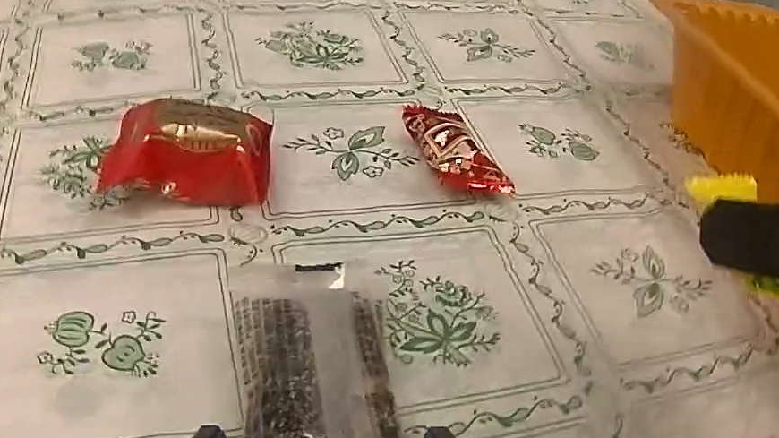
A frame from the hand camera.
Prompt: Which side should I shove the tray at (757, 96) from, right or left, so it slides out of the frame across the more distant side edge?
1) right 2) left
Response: 1

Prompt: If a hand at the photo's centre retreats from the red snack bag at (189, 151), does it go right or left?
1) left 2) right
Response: 2

